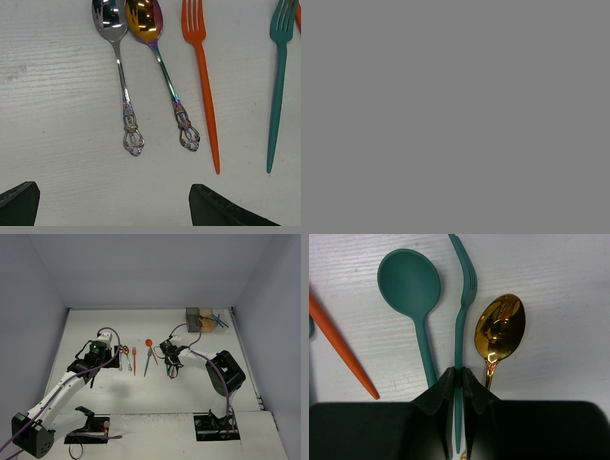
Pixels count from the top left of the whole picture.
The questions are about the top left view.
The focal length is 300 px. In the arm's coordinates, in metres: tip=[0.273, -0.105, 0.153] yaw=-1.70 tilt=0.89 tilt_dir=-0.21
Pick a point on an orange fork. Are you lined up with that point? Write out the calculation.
Orange fork: at (199, 61)
Where the gripper would land if it went straight down: (105, 174)
Gap right in the image ≈ 0.091 m
Gap up in the image ≈ 0.110 m
Image right, in the arm's axes = (cos(yaw), sin(yaw)) = (cos(-1.70), sin(-1.70)) = (-0.129, -0.992)
Image up, in the arm's axes = (-sin(yaw), cos(yaw)) = (0.992, -0.129)
Move = gap right · image right + gap up · image up = 0.091 · (-0.129, -0.992) + 0.110 · (0.992, -0.129) = (0.097, -0.104) m
New position = tip + move = (0.273, -0.105) + (0.097, -0.104) = (0.370, -0.209) m
Distance to move = √(0.097² + (-0.104)²) = 0.142 m
Lined up (within 0.02 m)? 0.142 ≥ 0.02, so no
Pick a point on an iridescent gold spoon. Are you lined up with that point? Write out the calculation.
Iridescent gold spoon: at (147, 15)
Where the gripper would land if it went straight down: (105, 174)
Gap right in the image ≈ 0.038 m
Gap up in the image ≈ 0.145 m
Image right, in the arm's axes = (cos(yaw), sin(yaw)) = (cos(-1.70), sin(-1.70)) = (-0.129, -0.992)
Image up, in the arm's axes = (-sin(yaw), cos(yaw)) = (0.992, -0.129)
Move = gap right · image right + gap up · image up = 0.038 · (-0.129, -0.992) + 0.145 · (0.992, -0.129) = (0.139, -0.056) m
New position = tip + move = (0.273, -0.105) + (0.139, -0.056) = (0.412, -0.161) m
Distance to move = √(0.139² + (-0.056)²) = 0.150 m
Lined up (within 0.02 m)? 0.150 ≥ 0.02, so no
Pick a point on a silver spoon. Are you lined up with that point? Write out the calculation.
Silver spoon: at (113, 23)
Where the gripper would land if it went straight down: (105, 174)
Gap right in the image ≈ 0.006 m
Gap up in the image ≈ 0.138 m
Image right, in the arm's axes = (cos(yaw), sin(yaw)) = (cos(-1.70), sin(-1.70)) = (-0.129, -0.992)
Image up, in the arm's axes = (-sin(yaw), cos(yaw)) = (0.992, -0.129)
Move = gap right · image right + gap up · image up = 0.006 · (-0.129, -0.992) + 0.138 · (0.992, -0.129) = (0.136, -0.024) m
New position = tip + move = (0.273, -0.105) + (0.136, -0.024) = (0.409, -0.129) m
Distance to move = √(0.136² + (-0.024)²) = 0.138 m
Lined up (within 0.02 m)? 0.138 ≥ 0.02, so no
